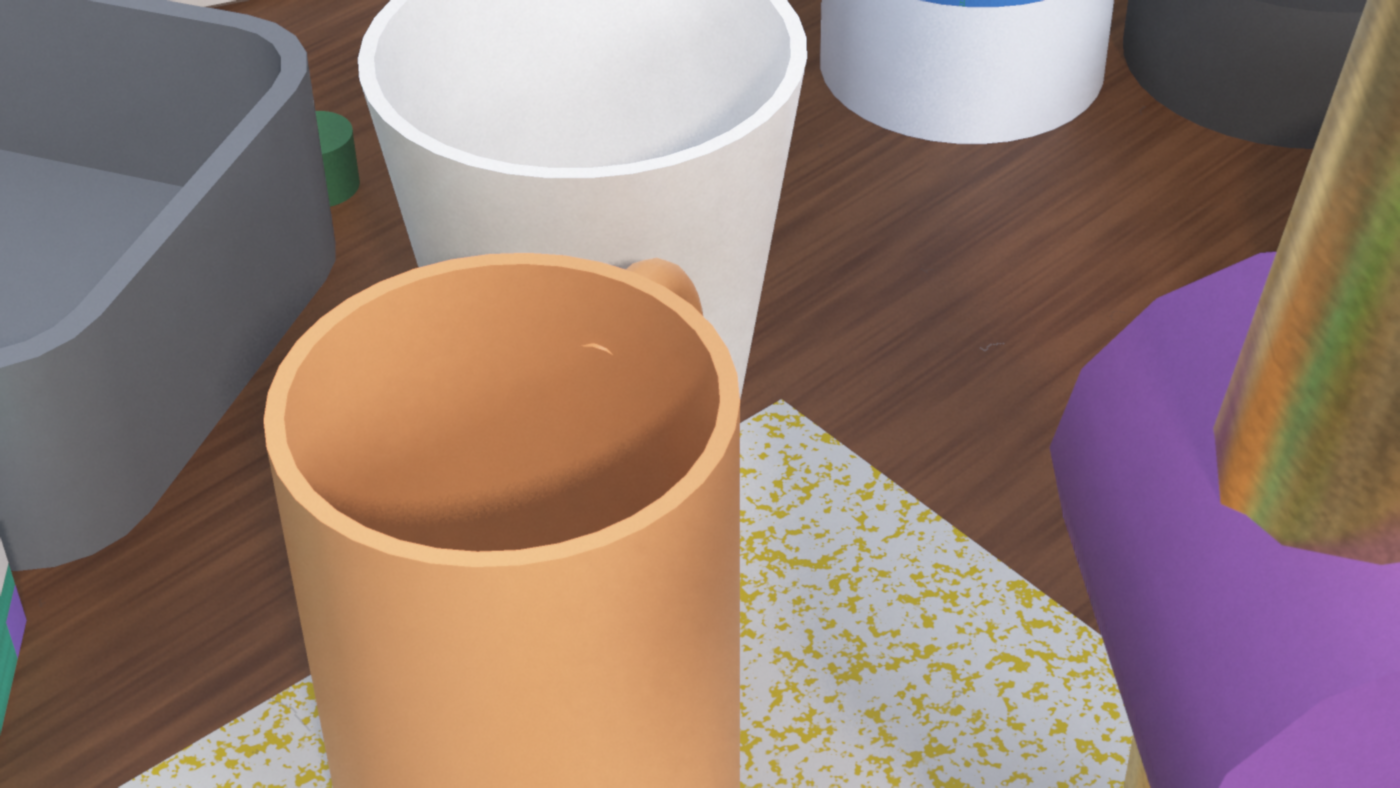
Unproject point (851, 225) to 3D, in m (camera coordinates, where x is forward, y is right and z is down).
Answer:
(0.530, 0.037, -0.041)

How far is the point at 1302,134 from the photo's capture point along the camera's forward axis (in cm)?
54.9

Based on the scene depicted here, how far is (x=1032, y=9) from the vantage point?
531mm

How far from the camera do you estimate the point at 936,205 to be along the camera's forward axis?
53.5 centimetres

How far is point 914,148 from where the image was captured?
55.4 cm

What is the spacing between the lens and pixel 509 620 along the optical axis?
12.24 inches

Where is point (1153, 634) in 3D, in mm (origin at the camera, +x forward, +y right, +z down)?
(251, 52, 28)

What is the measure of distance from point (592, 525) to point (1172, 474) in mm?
156

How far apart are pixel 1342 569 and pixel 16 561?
0.30 meters

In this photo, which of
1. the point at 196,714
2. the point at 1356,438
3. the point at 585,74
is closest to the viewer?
the point at 1356,438

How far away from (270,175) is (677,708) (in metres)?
0.19

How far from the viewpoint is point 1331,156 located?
0.22 metres

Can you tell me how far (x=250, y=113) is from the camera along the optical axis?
474 millimetres

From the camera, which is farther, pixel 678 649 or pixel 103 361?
pixel 103 361

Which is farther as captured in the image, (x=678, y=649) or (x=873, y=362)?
(x=873, y=362)

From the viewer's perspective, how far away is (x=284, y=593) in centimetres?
43.9

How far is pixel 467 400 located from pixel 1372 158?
193mm
